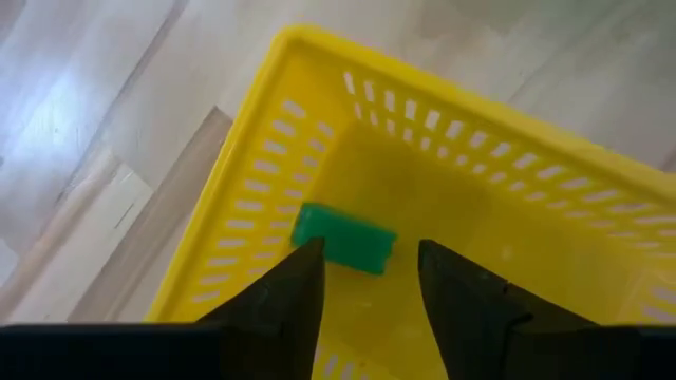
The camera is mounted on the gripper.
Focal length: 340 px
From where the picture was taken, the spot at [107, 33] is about 178 millimeters away.
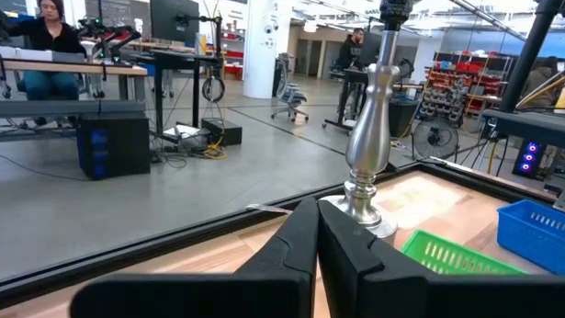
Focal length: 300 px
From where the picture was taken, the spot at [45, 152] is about 2290 millimeters away.
